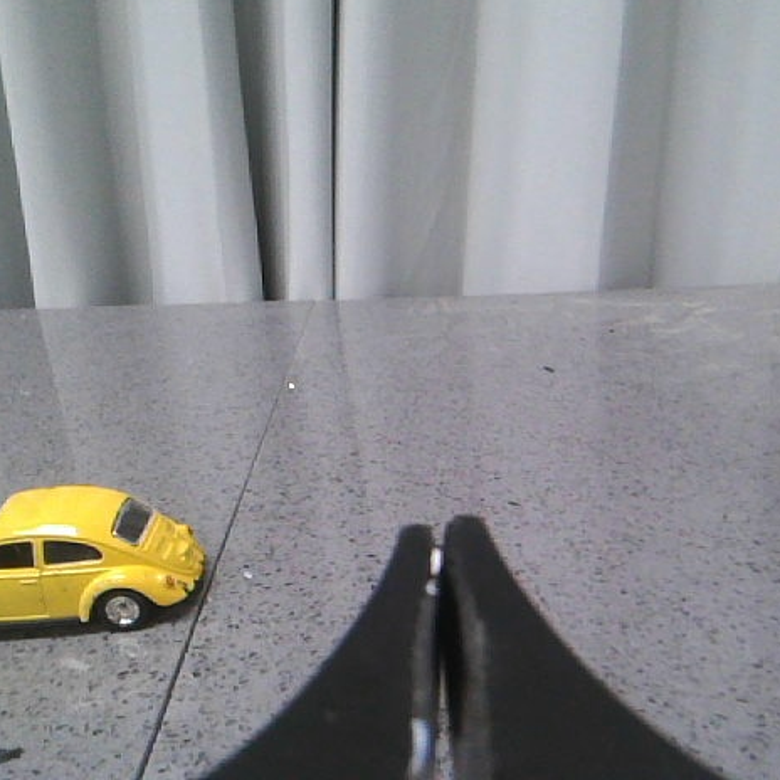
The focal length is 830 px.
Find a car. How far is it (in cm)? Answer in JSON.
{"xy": [68, 552], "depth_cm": 28.5}
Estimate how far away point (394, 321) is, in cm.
63.5
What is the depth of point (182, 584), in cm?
29.8
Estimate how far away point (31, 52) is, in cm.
63.7
